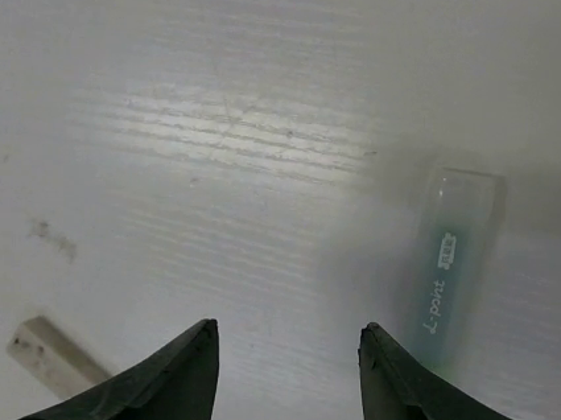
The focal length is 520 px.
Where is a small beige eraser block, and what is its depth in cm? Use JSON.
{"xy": [41, 349], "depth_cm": 24.5}
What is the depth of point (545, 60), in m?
0.172
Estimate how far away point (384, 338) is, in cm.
12.8
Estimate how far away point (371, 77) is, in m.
0.187
